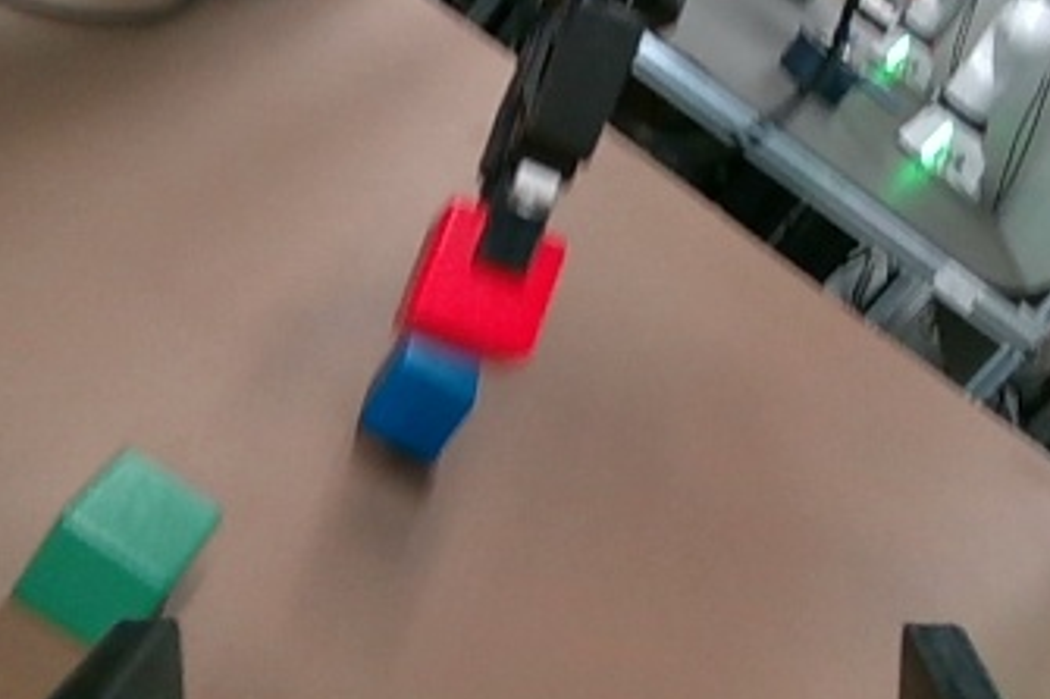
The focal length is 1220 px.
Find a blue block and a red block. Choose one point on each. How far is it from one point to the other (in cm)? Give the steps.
Blue block: pixel (421, 393), depth: about 69.0 cm
Red block: pixel (471, 305), depth: about 64.3 cm
Gap in the image plane: about 6.4 cm
Depth gap = 69.0 - 64.3 = 4.7 cm
Straight-line distance = sqrt(gap in the image plane^2 + depth gap^2) = sqrt(6.4^2 + 4.7^2) = 7.9 cm
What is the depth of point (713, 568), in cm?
80.8
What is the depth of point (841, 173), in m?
2.111
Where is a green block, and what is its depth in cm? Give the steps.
Pixel: (130, 534)
Opposite edges: (61, 514), (171, 587)
Span in the image = sqrt((171 - 61)^2 + (587 - 514)^2) = 132 px
True span: about 5.1 cm
Distance from the camera = focal length * true span / span in the image = 1220 * 5.1 / 132 = 47.1 cm
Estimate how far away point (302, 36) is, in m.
1.132
